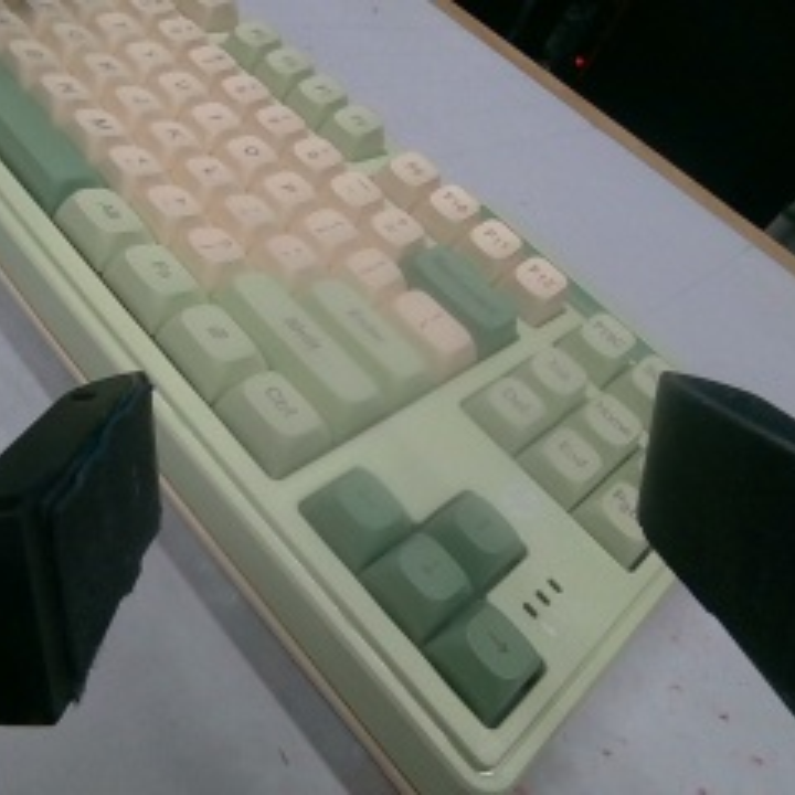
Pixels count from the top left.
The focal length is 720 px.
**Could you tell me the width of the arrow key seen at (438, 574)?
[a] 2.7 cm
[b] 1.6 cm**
b

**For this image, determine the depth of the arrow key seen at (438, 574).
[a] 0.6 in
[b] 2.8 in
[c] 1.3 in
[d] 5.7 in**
d

